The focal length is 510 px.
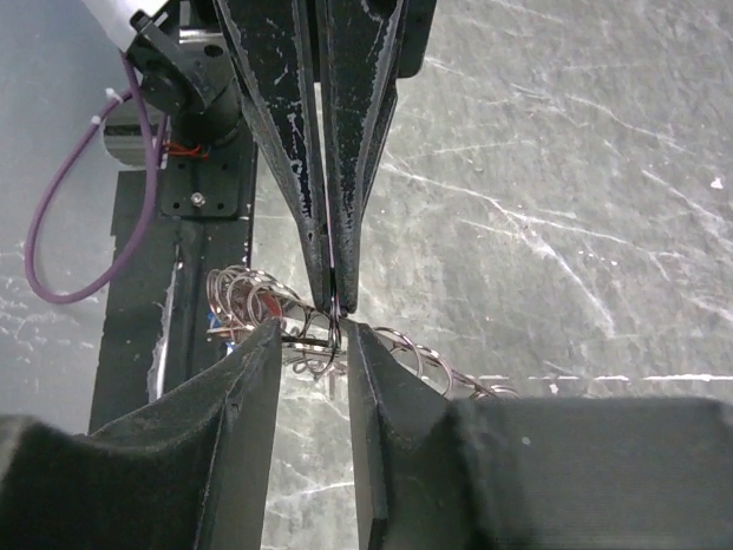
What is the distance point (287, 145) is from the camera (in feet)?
0.397

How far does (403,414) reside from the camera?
0.080 meters

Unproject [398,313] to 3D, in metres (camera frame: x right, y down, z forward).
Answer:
(0.026, 0.033, 0.441)

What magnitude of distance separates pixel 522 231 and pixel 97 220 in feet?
1.264

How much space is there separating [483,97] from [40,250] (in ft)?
1.450

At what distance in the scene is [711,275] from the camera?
1.536ft

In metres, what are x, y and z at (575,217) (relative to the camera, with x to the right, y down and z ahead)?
(0.190, -0.052, 0.478)

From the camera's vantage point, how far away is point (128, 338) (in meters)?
0.418

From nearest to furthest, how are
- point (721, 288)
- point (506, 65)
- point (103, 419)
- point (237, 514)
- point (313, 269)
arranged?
point (237, 514) → point (313, 269) → point (103, 419) → point (721, 288) → point (506, 65)

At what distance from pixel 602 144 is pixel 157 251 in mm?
430

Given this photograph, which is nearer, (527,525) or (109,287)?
(527,525)

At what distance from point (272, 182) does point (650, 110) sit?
1.247ft

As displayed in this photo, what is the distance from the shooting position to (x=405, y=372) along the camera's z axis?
102mm

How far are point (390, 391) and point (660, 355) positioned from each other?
0.429 meters

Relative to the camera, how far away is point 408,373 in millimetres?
101

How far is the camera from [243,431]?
90 mm

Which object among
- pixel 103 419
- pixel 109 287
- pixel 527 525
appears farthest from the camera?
pixel 109 287

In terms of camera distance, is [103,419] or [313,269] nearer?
[313,269]

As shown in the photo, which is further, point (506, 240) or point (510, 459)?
point (506, 240)

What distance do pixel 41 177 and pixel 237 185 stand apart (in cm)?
18.8

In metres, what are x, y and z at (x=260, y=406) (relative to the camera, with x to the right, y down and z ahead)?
(-0.023, 0.028, 0.110)

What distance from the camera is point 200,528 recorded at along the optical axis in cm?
6.3

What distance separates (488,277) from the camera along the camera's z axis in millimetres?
456
